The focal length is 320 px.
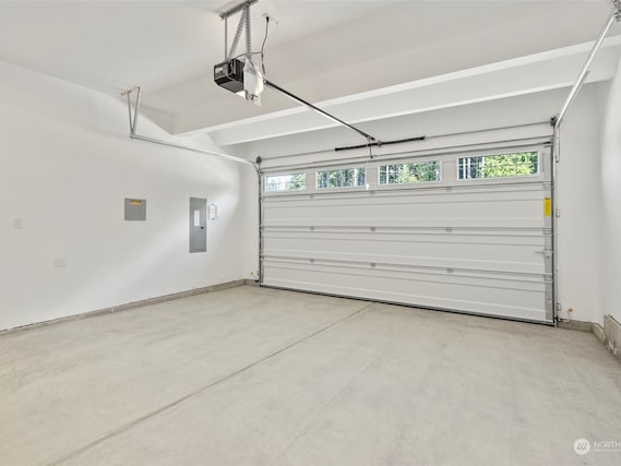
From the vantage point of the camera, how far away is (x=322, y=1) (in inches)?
105

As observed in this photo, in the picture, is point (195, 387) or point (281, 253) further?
point (281, 253)

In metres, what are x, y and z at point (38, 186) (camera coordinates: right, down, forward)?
(-3.44, -0.59, 3.96)

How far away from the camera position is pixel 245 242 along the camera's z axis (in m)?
7.11

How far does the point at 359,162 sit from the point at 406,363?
366 centimetres

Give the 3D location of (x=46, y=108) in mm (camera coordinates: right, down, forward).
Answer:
(-3398, -1600, 4029)

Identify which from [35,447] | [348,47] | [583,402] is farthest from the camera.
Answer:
[348,47]

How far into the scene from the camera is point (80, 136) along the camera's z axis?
14.3ft

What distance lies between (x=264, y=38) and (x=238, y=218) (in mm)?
4338

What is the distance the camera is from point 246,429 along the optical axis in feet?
6.47

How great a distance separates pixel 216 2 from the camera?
266cm

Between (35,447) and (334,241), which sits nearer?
(35,447)

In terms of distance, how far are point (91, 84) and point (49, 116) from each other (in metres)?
0.68

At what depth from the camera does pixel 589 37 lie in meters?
2.56

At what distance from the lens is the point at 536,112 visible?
432 cm

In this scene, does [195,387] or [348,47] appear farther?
[348,47]

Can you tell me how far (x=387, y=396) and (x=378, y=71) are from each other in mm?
3096

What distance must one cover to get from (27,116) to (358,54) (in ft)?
13.3

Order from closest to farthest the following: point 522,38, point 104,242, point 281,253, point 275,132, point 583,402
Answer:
1. point 583,402
2. point 522,38
3. point 104,242
4. point 275,132
5. point 281,253

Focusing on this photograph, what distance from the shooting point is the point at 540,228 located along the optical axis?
170 inches

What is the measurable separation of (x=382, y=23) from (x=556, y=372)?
11.4ft

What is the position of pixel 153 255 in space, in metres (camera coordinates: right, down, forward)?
(-2.65, 0.39, 5.30)

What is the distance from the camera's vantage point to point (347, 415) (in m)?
2.13
